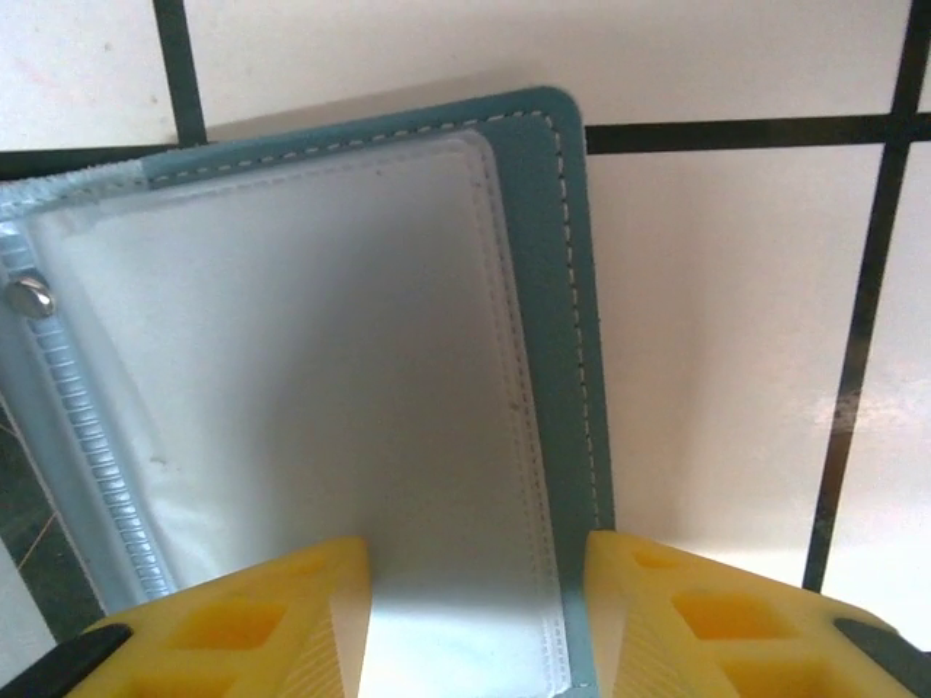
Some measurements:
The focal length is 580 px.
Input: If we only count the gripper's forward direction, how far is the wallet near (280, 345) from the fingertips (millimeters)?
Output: 8
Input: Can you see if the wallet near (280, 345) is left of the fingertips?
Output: yes
